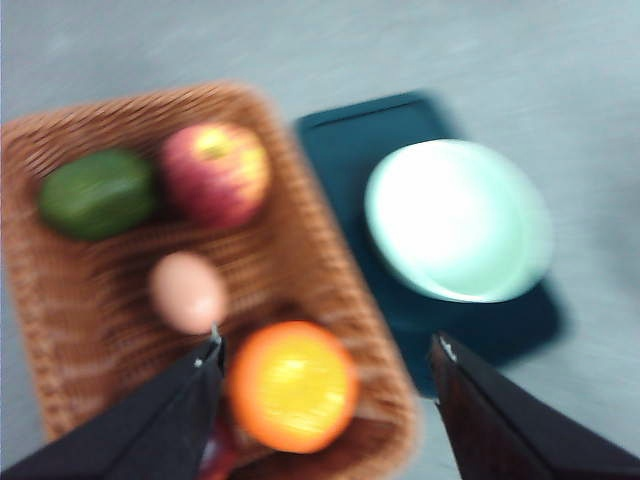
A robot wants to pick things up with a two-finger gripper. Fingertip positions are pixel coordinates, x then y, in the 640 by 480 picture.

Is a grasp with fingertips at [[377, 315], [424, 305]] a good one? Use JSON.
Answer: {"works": false, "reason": "finger_hits_object"}

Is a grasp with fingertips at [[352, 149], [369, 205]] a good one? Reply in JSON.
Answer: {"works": false, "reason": "finger_hits_object"}

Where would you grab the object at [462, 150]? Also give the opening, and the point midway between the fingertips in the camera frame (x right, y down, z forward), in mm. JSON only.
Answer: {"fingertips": [[363, 162], [425, 224]], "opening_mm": 77, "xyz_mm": [53, -40, 395]}

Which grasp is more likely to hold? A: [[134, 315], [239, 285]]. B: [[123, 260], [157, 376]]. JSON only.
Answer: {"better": "A", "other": "slips"}

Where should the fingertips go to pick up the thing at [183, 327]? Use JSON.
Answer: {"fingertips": [[143, 317], [233, 285]]}

